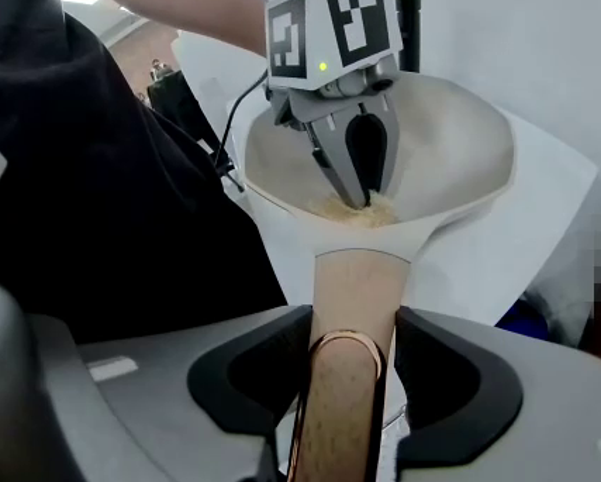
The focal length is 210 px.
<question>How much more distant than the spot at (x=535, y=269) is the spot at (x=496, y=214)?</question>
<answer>0.039 metres</answer>
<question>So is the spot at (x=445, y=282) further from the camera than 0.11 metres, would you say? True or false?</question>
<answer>True</answer>
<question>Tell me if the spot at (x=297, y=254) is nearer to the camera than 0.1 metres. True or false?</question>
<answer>False</answer>
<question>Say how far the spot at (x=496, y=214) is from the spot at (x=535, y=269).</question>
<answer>0.065 metres</answer>
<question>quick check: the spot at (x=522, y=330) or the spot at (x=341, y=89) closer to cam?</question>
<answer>The spot at (x=341, y=89)</answer>
